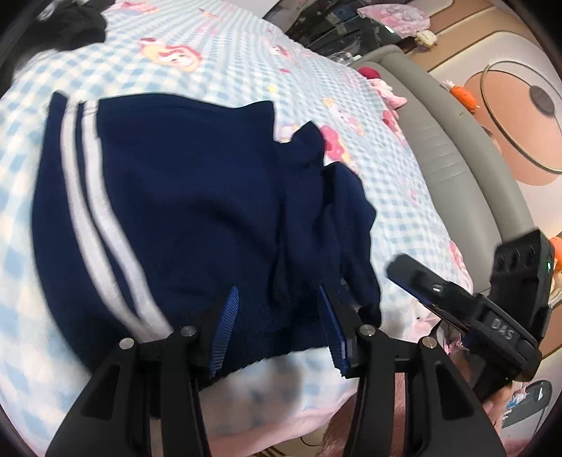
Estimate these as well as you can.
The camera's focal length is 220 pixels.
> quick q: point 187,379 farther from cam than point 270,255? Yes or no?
No.
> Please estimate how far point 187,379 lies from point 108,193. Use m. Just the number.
0.112
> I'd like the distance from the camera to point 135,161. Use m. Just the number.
0.119
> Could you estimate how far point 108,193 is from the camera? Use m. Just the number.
0.100
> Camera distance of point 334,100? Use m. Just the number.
0.587
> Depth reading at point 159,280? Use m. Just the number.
0.106
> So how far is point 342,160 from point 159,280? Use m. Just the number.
0.349
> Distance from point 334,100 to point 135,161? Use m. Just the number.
0.668
